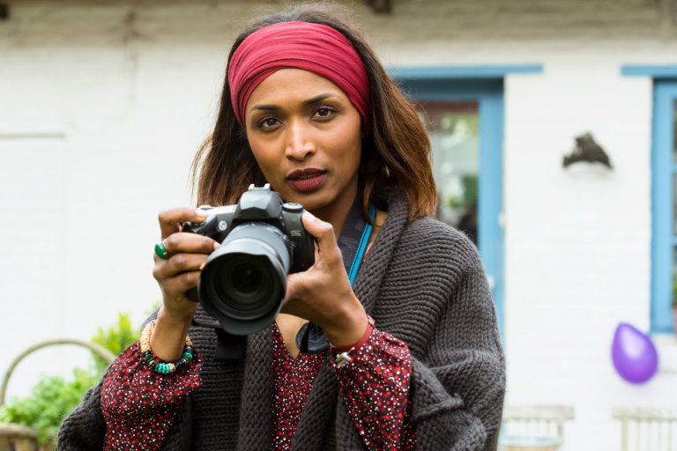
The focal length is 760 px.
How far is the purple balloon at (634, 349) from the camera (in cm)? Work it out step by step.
Endpoints: (631, 324), (631, 383)
Physical span ≈ 30.5 cm
Apparent span = 383 - 324 = 59 px
Distance from the camera = focal length · physical span / apparent span = 760 · 30.5 / 59 = 392.9 cm
